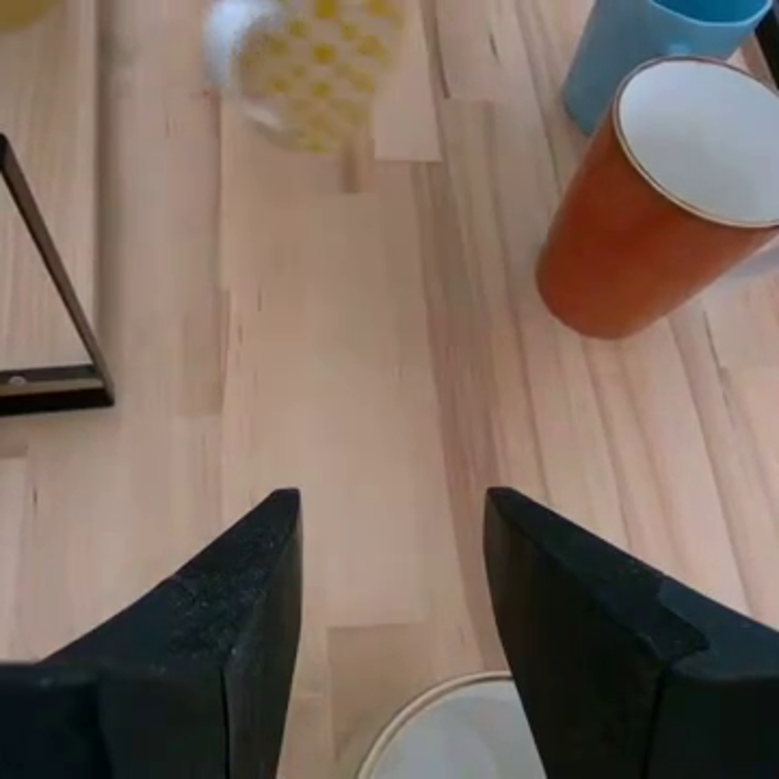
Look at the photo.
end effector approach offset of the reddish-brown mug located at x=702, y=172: 214 mm.
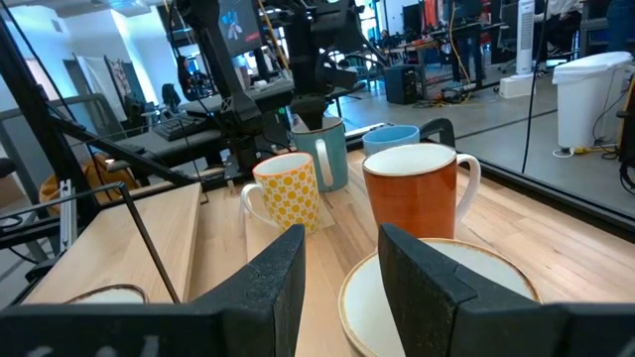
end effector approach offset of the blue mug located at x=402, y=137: 404 mm.
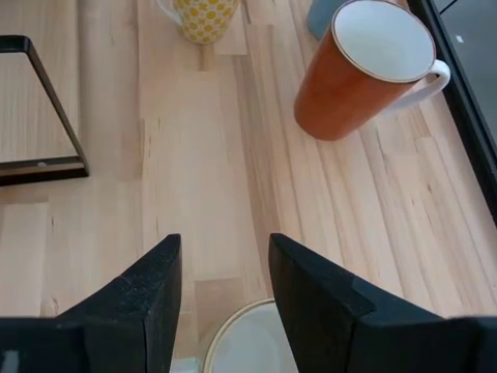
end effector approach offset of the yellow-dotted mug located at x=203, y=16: 310 mm.
